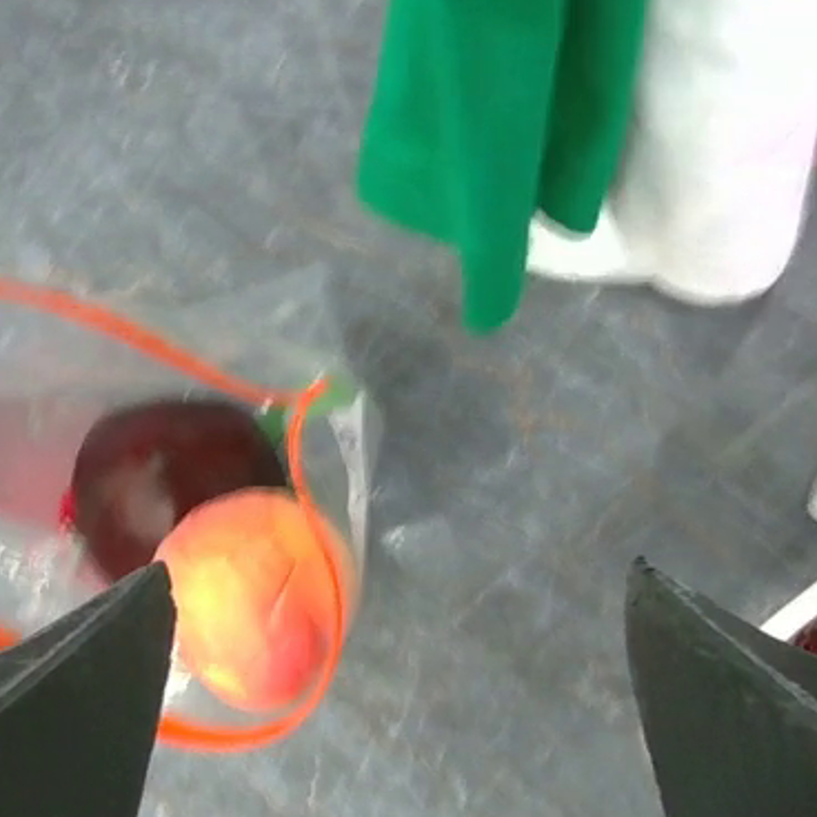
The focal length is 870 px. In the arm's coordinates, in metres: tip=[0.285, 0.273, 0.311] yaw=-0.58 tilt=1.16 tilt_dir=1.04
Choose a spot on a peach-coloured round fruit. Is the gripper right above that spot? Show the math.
Peach-coloured round fruit: pixel (247, 558)
Spot straight below the gripper: (482, 681)
Error right in the picture: about -0.056 m
Error up in the picture: about 0.025 m
Picture right, in the arm's axes = (cos(yaw), sin(yaw)) = (cos(-0.58), sin(-0.58)) = (0.836, -0.548)
Picture up, in the arm's axes = (-sin(yaw), cos(yaw)) = (0.548, 0.836)
Move = error right * picture right + error up * picture up = -0.056 * (0.836, -0.548) + 0.025 * (0.548, 0.836) = (-0.033, 0.052) m
New position = tip + move = (0.285, 0.273) + (-0.033, 0.052) = (0.252, 0.325) m
Distance to move = sqrt((-0.033)^2 + 0.052^2) = 0.062 m
Lined up (within 0.02 m)? 0.062 >= 0.02, so no
